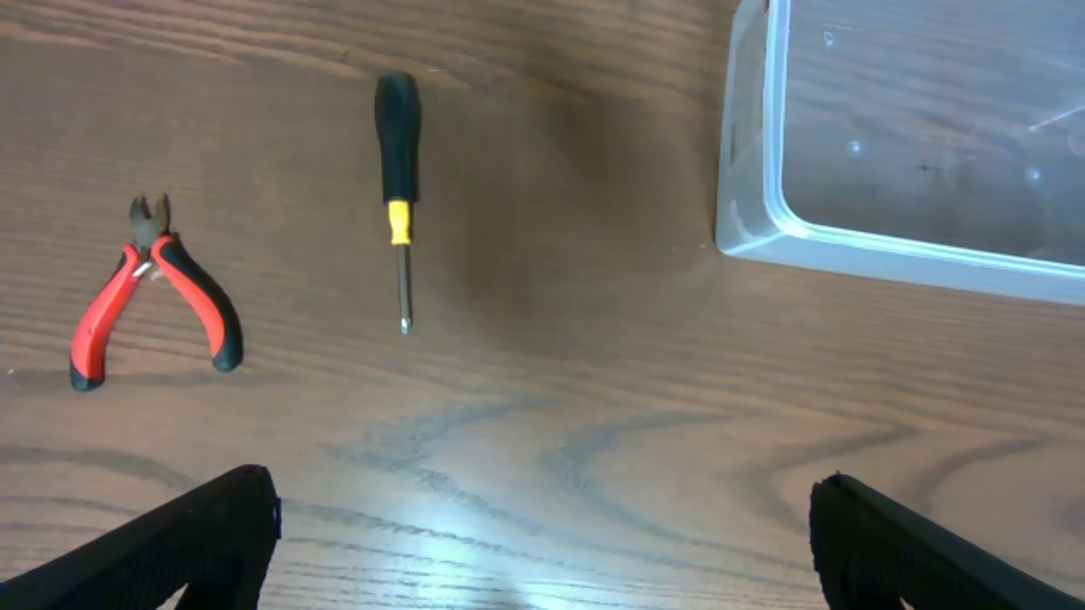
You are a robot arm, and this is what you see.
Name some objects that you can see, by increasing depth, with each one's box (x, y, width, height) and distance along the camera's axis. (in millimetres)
- red and black pliers: [70, 193, 172, 198]; 305 mm
- black and yellow screwdriver: [375, 73, 47, 261]; 317 mm
- clear plastic container: [717, 0, 368, 303]; 347 mm

